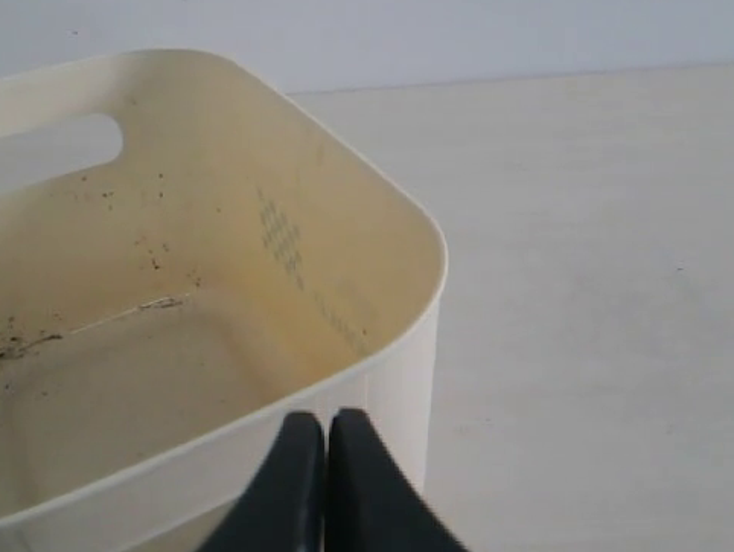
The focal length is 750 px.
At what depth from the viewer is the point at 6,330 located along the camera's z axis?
1.248 feet

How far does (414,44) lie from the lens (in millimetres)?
632

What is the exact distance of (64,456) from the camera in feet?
1.10

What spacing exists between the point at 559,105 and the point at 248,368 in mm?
374

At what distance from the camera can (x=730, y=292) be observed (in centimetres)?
42.0

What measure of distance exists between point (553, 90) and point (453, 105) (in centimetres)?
8.8

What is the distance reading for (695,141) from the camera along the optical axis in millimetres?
558

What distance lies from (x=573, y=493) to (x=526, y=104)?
386 millimetres

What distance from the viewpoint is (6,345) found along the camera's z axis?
0.38 m

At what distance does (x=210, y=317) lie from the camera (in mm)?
409

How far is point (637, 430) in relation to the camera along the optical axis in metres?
0.34

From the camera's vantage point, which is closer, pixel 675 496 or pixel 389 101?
pixel 675 496

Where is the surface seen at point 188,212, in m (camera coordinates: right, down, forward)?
(-0.091, -0.032, 0.375)

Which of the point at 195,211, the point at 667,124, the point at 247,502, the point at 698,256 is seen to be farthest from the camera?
the point at 667,124

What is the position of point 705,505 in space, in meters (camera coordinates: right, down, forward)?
(0.136, 0.092, 0.313)

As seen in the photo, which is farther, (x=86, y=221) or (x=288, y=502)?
(x=86, y=221)

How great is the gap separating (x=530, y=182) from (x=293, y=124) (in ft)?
0.82

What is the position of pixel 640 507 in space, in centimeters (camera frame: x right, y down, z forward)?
(11.0, 9.3, 31.3)

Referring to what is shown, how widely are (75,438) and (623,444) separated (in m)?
0.25

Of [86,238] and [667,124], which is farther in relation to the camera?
[667,124]

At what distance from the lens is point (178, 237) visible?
0.39 meters

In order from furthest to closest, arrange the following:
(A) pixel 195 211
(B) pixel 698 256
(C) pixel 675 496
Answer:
(B) pixel 698 256 → (A) pixel 195 211 → (C) pixel 675 496

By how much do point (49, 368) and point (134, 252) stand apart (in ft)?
0.24
